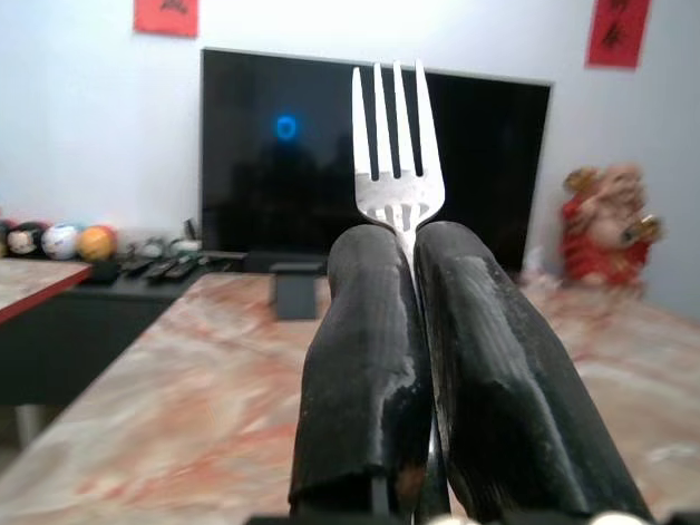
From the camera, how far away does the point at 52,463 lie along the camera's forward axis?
338 mm

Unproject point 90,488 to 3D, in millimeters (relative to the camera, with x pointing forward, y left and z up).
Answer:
(315, 185, -161)

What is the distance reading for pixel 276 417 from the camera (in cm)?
41.4

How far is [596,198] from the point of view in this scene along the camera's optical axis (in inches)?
56.20

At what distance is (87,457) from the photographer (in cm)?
34.5

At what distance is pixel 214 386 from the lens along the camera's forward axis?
1.513 ft

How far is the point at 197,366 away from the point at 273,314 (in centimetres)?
19.3

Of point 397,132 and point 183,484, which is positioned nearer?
point 397,132

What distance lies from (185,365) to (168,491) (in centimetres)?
19.9

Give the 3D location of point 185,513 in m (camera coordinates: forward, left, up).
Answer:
(0.299, 0.111, -0.169)

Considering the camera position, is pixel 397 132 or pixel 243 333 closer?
pixel 397 132

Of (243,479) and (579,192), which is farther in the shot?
(579,192)

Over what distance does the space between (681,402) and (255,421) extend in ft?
1.524

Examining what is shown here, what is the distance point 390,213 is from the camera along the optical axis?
110 mm

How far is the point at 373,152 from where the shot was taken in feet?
0.400

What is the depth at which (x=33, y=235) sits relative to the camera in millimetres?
1453

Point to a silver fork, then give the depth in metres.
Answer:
[399, 193], 0.113 metres
